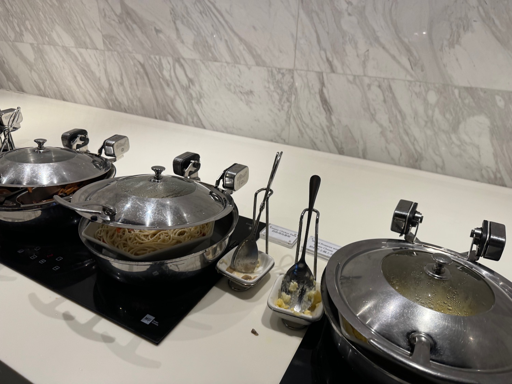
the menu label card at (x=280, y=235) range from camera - 119.3 centimeters.
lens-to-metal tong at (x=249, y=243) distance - 96.4 centimeters.
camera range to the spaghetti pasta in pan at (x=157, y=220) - 88.8 centimeters.
